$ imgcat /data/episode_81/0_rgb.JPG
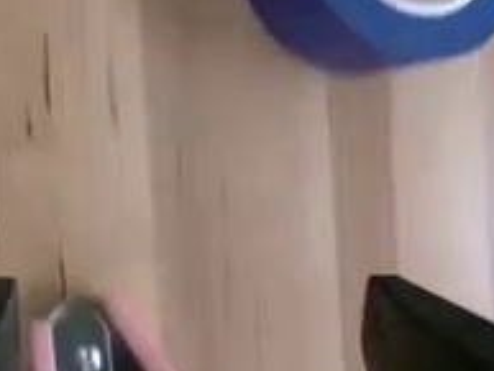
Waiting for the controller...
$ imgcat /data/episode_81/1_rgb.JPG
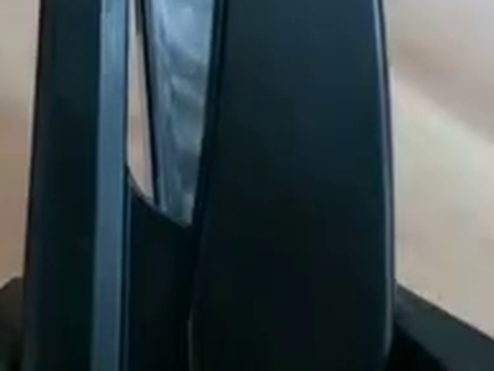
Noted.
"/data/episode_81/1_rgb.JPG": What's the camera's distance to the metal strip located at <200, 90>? 8.4 centimeters
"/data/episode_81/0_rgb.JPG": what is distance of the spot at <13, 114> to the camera 15.7 centimeters
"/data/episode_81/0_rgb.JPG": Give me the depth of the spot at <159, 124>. 17.1 centimeters
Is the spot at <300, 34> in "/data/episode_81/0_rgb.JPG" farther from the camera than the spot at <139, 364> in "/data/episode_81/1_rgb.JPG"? yep
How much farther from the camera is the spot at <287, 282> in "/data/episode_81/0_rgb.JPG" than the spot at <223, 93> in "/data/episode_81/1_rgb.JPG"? 10.5 centimeters
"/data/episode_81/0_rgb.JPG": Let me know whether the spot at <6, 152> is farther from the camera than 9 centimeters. yep
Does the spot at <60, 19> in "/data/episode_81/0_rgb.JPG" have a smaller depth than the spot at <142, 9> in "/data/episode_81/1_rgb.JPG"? nope
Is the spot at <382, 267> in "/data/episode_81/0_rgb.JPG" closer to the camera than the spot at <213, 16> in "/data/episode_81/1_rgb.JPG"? nope
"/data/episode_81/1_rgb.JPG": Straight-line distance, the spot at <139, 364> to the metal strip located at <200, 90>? 2.8 centimeters
